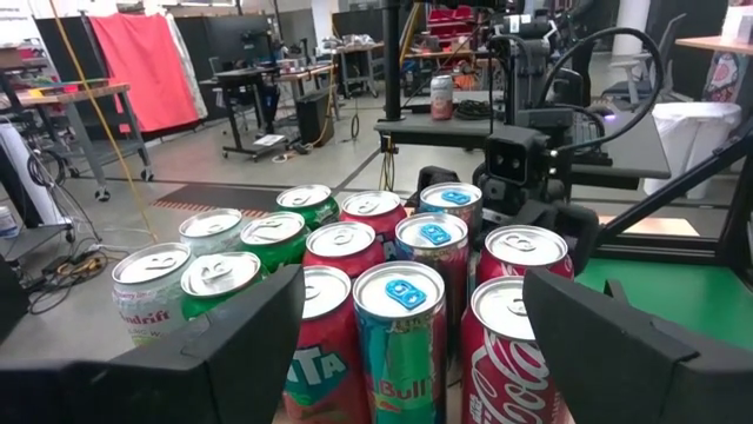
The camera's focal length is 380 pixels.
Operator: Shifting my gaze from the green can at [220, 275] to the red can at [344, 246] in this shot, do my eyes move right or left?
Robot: Right.
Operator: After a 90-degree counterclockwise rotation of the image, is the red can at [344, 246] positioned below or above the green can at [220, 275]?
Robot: Above.
